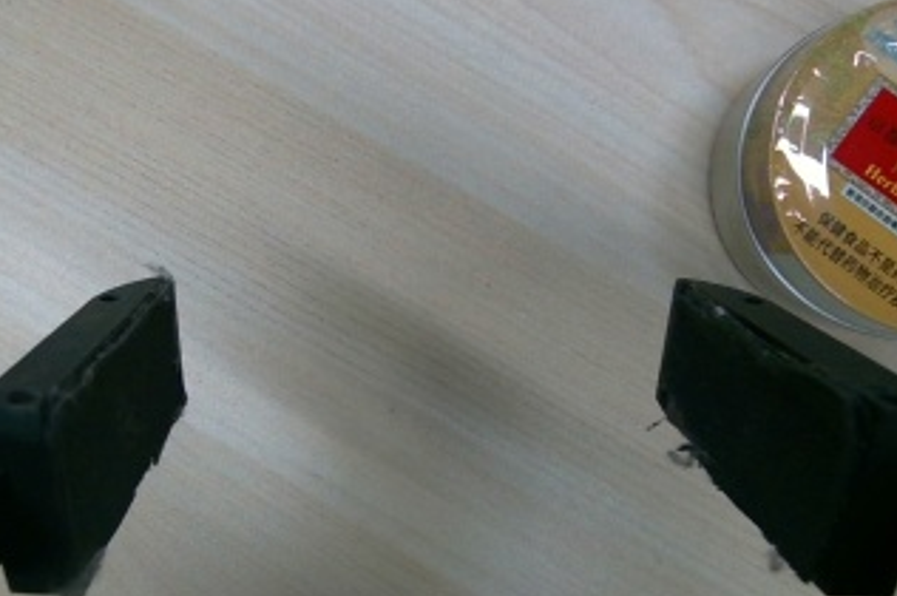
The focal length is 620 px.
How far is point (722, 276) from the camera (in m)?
0.146
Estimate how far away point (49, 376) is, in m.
0.067
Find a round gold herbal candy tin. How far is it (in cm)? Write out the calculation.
Position in the image: (844, 140)
Endpoints: (840, 21), (840, 322)
Size in pixels = 322 − 21 = 301 px
True size ≈ 6.1 cm
Depth = focal length × true size / size in pixels = 620 × 6.1 / 301 = 12.6 cm
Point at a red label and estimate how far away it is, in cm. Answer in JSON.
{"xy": [892, 151], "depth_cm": 12.3}
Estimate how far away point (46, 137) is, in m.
0.152
